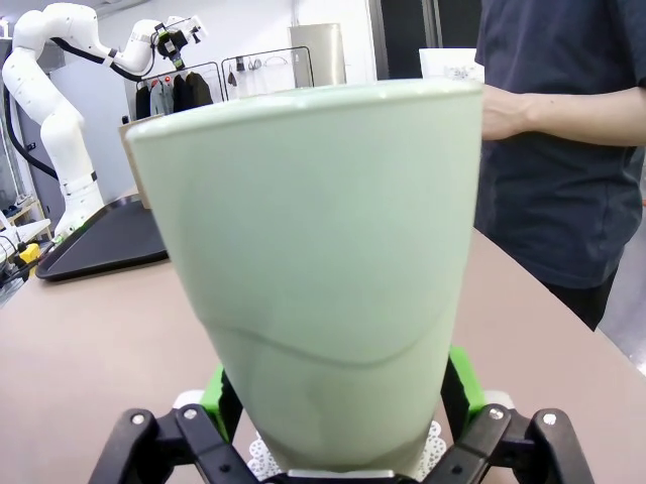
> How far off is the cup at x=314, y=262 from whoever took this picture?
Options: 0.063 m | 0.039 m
0.063 m
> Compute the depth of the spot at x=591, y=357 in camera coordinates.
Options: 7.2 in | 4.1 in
7.2 in
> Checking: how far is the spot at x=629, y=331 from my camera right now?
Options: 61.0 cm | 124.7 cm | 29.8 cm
124.7 cm
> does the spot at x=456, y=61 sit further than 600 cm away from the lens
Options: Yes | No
No
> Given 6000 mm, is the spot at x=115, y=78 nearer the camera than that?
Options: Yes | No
Yes
